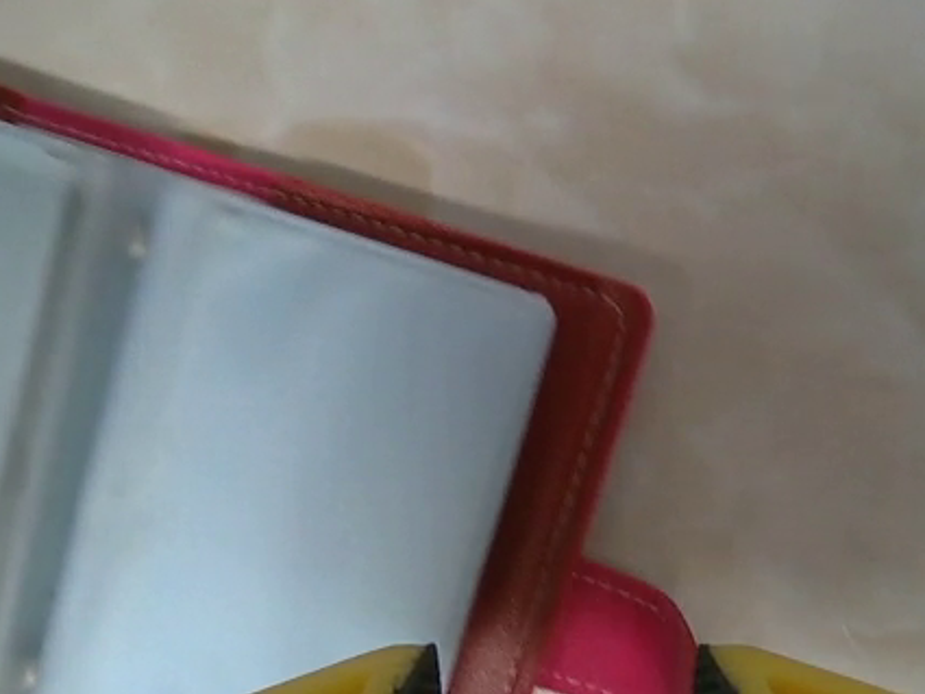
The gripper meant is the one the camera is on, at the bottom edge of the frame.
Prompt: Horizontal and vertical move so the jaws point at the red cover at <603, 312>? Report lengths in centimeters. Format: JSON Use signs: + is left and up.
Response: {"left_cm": -0.5, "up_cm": 2.5}

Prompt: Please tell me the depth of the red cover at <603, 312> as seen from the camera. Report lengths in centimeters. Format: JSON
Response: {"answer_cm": 12.5}

